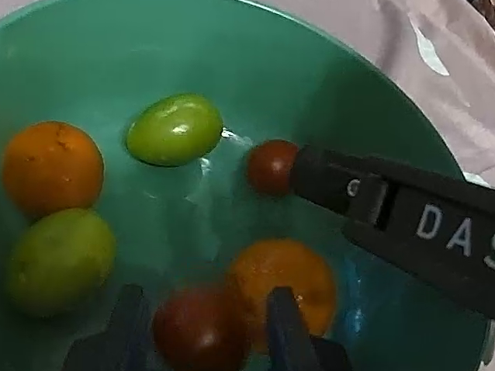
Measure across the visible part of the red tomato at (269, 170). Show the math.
Physical size ≈ 2.7 cm
Opposite edges: (264, 194), (276, 140)
Apparent size = √((276 − 264)² + (194 − 140)²) = 55 px
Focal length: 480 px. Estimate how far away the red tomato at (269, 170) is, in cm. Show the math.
Distance = focal length × physical size / apparent size = 480 × 2.7 / 55 = 23.6 cm
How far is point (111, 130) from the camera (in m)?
0.23
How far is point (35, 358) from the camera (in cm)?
15.4
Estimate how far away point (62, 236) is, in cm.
16.0
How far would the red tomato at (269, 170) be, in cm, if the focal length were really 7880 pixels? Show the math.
Distance = focal length × physical size / apparent size = 7880 × 2.7 / 55 = 386.8 cm
